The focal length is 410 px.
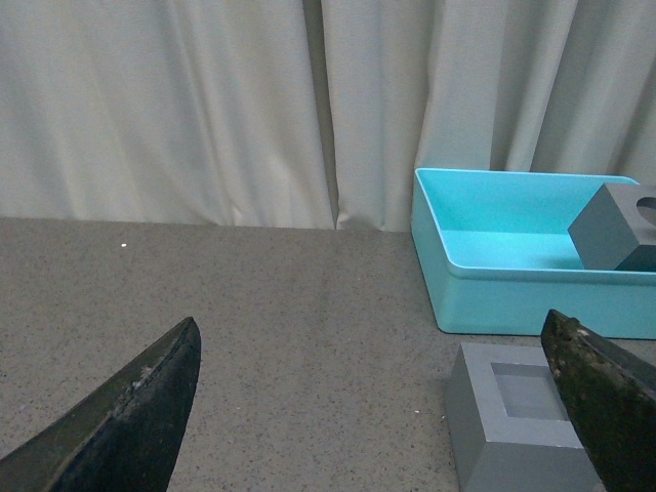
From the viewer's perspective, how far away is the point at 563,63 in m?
0.54

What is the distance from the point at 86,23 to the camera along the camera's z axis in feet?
1.64

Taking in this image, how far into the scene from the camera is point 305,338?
1.510ft

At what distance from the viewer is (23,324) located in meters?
0.47

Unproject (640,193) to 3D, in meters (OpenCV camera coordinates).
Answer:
(0.349, -0.066, 0.451)

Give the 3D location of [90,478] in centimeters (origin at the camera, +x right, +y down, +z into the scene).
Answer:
(-3.5, 3.4, 6.0)

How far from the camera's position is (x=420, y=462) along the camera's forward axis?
13.53 inches

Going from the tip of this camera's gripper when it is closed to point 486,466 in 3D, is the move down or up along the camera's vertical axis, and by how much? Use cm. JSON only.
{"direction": "down", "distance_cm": 13.8}

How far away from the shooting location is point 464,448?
0.32 m

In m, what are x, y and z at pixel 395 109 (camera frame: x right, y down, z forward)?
(0.093, -0.197, 0.561)

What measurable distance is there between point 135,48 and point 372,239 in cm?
41.2

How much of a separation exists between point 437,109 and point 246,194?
0.30 m

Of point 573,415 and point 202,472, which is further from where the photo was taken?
point 202,472

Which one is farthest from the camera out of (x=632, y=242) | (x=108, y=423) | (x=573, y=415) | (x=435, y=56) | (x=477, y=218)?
(x=477, y=218)

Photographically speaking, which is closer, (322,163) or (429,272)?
(429,272)

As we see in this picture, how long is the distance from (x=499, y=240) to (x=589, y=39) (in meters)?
0.29

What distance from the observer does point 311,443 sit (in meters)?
0.36

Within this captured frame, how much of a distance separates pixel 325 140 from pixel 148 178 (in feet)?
0.91

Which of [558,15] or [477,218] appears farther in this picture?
[477,218]

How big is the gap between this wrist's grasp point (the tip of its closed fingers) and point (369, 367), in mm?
342

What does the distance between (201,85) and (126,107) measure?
107mm

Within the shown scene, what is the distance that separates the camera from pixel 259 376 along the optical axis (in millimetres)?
414

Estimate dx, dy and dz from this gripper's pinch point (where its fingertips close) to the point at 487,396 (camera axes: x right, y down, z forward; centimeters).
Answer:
(11.1, 9.0, 20.6)

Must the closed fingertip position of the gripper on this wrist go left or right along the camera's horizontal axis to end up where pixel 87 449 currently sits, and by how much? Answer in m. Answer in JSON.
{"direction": "left", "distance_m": 0.046}

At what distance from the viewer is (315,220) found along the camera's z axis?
25.77 inches

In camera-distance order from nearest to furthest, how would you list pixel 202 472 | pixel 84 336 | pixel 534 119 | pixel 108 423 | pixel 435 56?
pixel 108 423 < pixel 202 472 < pixel 84 336 < pixel 435 56 < pixel 534 119
